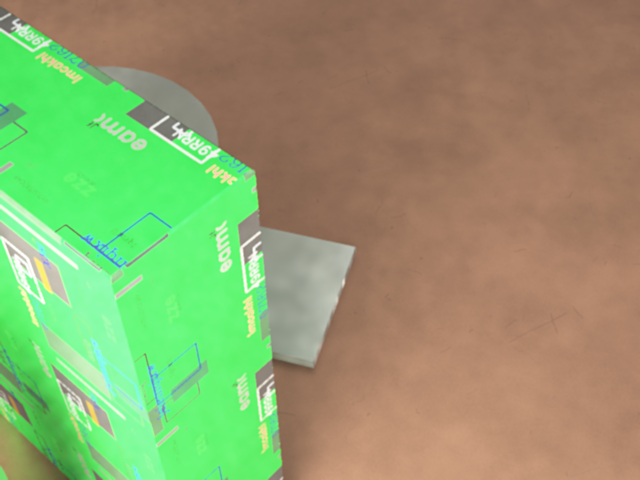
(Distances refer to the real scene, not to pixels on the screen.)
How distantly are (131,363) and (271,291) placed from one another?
0.258m

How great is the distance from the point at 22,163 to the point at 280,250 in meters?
0.288

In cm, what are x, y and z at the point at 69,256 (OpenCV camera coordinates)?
(-7.3, 0.5, 28.7)

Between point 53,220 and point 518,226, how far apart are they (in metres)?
0.370

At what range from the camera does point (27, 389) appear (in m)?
0.437

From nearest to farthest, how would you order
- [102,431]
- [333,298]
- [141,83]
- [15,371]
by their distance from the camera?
[102,431]
[15,371]
[333,298]
[141,83]

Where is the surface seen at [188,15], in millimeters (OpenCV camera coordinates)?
(-99, -169, 746)

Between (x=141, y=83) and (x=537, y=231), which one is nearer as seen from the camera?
(x=537, y=231)

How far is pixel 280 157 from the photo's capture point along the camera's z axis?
2.111 ft

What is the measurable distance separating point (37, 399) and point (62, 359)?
0.269 feet

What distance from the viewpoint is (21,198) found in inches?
11.61

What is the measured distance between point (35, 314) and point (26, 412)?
136 mm

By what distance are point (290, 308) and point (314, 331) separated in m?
0.021

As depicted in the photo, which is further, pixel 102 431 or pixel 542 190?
pixel 542 190

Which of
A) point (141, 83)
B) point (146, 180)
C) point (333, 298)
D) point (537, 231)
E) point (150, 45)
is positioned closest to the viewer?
point (146, 180)

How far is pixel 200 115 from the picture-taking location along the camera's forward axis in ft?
2.129

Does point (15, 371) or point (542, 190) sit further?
point (542, 190)

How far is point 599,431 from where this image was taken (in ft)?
1.665

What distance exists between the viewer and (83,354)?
33.9 cm

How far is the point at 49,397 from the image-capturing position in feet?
1.364

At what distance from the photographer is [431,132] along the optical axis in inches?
25.86

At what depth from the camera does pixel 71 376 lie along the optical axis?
0.369m

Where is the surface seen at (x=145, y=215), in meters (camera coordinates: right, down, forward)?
(-0.051, -0.007, 0.290)
